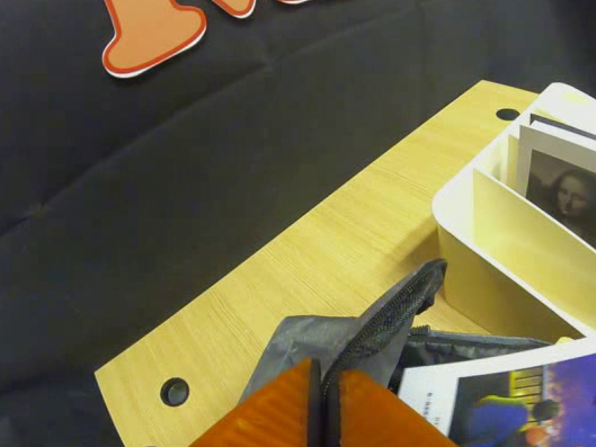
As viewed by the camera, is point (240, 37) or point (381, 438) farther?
point (240, 37)

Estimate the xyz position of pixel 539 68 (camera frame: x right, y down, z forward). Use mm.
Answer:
(666, -492, 748)

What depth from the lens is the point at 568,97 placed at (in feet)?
1.301

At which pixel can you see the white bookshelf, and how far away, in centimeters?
[539,260], 35.6 centimeters

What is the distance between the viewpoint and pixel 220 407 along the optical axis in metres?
0.445

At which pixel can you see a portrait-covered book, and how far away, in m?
[579, 198], 0.294 m

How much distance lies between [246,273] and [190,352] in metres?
0.181

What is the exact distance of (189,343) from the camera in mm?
539

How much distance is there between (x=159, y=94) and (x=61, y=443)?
788 mm

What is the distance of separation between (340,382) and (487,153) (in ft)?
1.195

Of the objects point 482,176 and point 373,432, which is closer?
point 373,432

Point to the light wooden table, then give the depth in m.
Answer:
(318,243), 0.602 m

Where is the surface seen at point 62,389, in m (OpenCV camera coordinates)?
(-0.440, 0.348, 0.494)

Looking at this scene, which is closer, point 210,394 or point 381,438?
point 381,438

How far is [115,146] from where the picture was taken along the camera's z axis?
35.9 centimetres

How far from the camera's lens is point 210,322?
55.7 cm

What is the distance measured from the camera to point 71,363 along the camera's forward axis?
485 mm

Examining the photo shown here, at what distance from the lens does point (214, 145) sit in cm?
44.7

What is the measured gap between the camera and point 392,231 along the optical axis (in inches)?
22.40

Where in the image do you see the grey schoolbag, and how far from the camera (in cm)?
(291, 342), 45.8 cm

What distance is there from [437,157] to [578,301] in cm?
41.4
